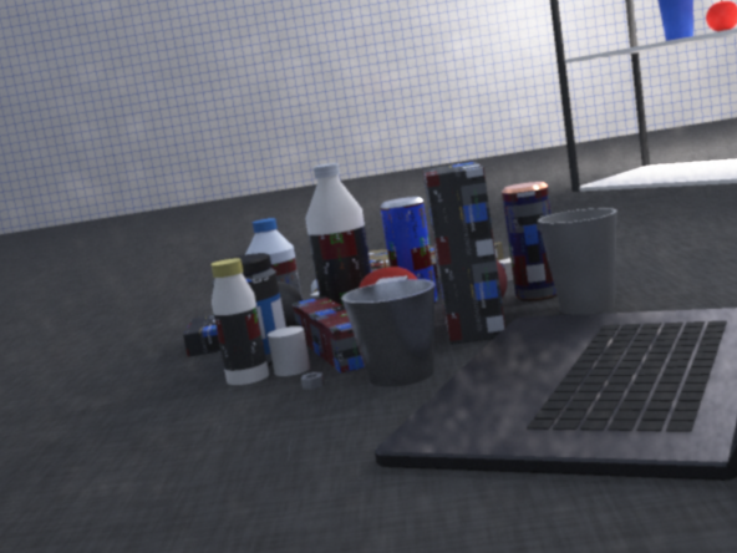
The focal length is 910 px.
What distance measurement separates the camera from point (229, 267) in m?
0.905

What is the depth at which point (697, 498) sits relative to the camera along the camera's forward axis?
0.530 m

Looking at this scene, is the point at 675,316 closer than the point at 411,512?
No

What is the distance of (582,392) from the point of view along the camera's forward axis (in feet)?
2.292

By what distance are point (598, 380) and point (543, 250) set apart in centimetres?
35.2

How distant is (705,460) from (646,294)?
486mm

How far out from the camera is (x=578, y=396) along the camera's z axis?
2.269ft

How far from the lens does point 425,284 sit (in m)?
0.864

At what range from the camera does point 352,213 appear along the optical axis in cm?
107.3

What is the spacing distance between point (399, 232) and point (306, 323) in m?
0.177

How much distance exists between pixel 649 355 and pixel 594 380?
70 millimetres

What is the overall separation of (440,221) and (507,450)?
348 mm

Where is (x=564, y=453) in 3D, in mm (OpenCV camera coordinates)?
(127, 115, 593)

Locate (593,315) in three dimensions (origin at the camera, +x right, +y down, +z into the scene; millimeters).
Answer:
(226, 39, 918)

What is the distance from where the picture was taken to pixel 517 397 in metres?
0.714

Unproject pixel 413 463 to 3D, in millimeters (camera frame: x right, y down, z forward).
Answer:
(32, 131, 637)

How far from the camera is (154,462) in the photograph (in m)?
0.735

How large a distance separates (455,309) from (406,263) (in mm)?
188

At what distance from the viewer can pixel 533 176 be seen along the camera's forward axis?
247.9 centimetres
